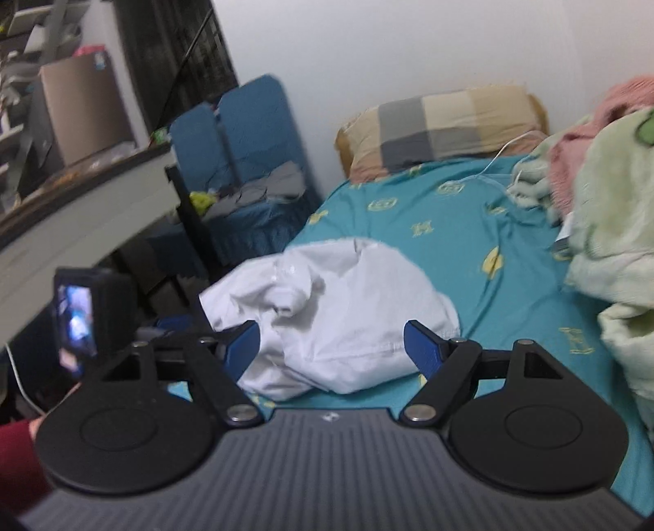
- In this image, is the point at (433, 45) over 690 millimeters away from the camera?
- yes
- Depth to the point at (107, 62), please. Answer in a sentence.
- The depth is 1353 millimeters.
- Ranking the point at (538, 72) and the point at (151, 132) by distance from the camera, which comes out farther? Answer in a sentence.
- That's the point at (151, 132).
